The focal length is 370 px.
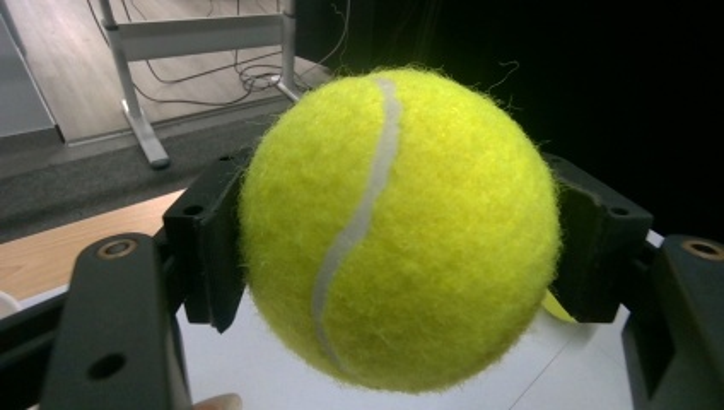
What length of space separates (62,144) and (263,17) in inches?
39.90

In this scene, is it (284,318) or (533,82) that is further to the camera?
(533,82)

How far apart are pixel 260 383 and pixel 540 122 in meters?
1.246

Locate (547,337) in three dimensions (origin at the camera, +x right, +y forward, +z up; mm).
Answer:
(180, 357, -128)

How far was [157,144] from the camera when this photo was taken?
1.481 metres

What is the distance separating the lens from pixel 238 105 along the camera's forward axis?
1.888 meters

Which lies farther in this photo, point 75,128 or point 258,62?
point 258,62

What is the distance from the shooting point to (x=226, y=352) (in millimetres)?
297

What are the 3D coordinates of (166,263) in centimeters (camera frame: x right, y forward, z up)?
(-3.9, 7.4, -1.2)

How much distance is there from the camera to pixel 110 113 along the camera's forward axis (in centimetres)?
165.6

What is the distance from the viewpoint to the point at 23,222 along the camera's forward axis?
115.6 centimetres

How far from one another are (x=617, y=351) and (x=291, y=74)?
1935 millimetres

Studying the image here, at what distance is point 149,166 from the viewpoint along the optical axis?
143.1cm

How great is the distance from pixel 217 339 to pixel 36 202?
1.334 metres

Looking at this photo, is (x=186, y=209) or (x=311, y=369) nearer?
(x=186, y=209)

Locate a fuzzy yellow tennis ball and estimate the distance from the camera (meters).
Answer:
(397, 231), 0.048 meters

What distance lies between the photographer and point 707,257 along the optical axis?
67 millimetres

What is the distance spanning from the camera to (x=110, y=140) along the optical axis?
4.949 feet
